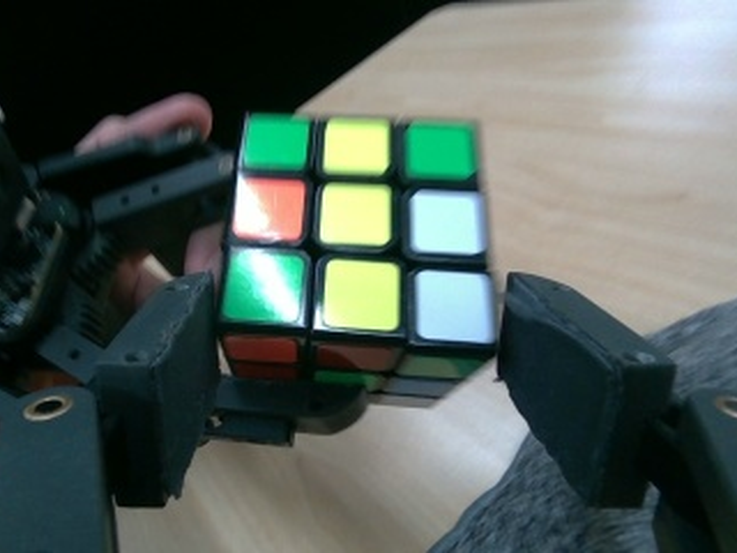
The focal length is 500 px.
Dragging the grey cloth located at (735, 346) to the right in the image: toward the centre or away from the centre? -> away from the centre
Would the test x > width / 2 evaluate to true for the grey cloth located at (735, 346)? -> yes
